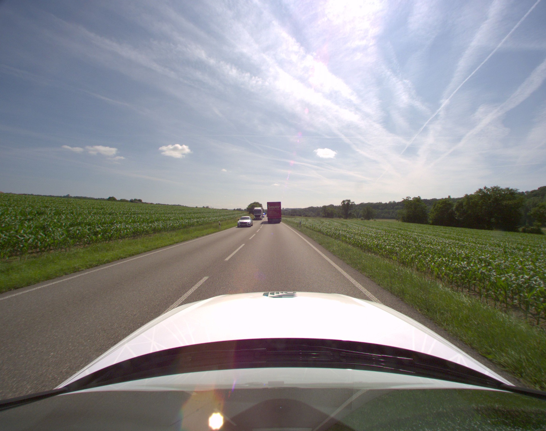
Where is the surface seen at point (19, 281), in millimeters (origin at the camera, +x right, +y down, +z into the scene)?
(-5854, 1511, 4653)

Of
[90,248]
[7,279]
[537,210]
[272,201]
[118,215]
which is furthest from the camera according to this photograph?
[537,210]

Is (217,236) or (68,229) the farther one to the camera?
(217,236)

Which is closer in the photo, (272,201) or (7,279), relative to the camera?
(7,279)

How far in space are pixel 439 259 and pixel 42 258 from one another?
47.7 ft

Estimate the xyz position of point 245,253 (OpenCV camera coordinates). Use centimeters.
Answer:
(-127, 156, 824)

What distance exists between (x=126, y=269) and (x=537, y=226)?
9579cm

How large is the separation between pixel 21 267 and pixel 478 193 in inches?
4365

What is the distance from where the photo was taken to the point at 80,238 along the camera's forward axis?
34.3 ft

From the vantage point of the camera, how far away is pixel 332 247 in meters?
8.83

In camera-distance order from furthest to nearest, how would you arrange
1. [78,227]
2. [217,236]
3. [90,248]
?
[217,236], [78,227], [90,248]

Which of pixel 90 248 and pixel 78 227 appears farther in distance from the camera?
pixel 78 227

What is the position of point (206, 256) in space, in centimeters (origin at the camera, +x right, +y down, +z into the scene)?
(-266, 158, 773)

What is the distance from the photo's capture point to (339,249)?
8.05m

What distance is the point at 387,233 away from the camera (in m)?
22.9

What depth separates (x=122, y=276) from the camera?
5308 mm

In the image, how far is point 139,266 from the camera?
251 inches

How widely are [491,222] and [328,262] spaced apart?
104 m

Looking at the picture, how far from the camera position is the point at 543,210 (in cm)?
5621

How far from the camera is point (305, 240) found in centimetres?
1192

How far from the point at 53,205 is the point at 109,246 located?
25.7 meters

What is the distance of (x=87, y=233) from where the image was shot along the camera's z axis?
1084 centimetres

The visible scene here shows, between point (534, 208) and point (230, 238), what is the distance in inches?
3488
